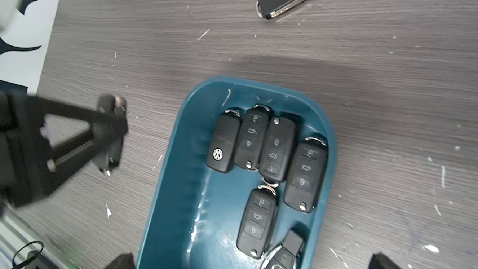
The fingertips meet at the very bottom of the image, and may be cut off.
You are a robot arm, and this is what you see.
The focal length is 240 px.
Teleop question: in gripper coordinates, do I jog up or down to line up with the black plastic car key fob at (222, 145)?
Down.
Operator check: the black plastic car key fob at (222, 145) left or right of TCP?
Left.
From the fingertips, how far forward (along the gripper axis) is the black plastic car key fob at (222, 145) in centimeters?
17.5 cm.
